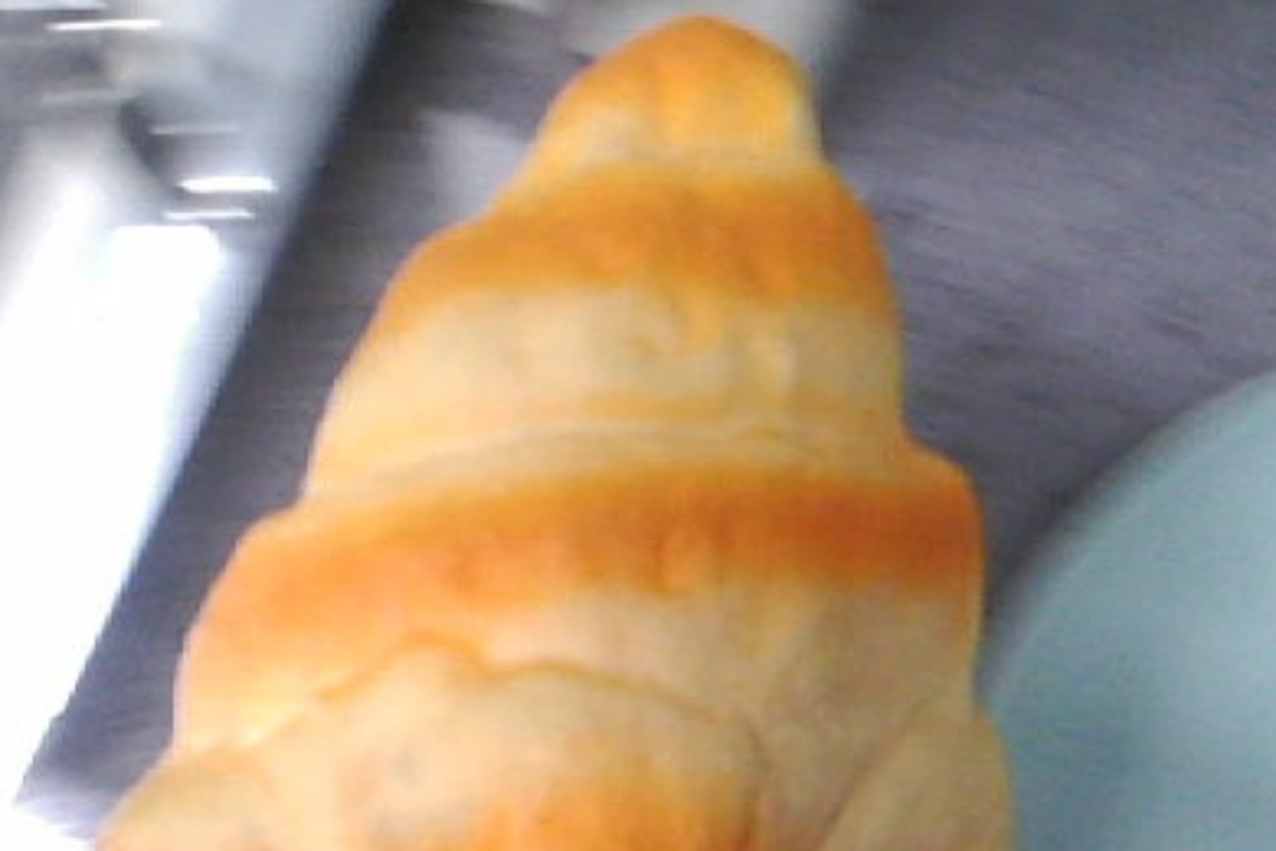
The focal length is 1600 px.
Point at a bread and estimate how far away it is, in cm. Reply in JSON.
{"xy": [587, 675], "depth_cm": 10.3}
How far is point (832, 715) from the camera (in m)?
0.110
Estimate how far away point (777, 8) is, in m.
0.216
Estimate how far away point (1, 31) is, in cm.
28.3
